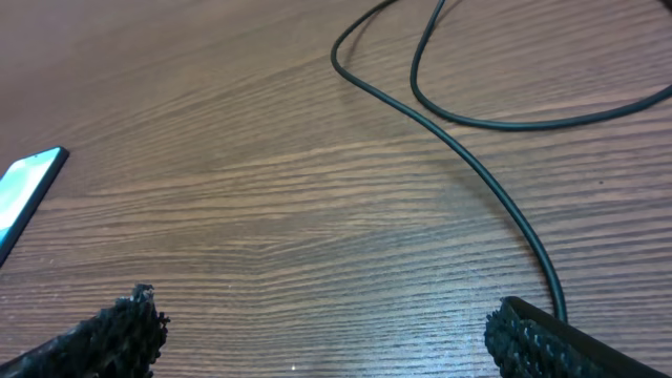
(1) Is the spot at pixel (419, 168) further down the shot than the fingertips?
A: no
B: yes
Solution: A
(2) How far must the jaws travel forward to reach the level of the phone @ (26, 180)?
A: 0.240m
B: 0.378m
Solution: A
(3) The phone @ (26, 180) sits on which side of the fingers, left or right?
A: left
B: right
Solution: A
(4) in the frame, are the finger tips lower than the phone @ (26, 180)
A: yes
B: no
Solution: A
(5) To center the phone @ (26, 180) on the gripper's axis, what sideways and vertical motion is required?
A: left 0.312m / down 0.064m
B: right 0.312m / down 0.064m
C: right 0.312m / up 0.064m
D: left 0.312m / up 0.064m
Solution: A
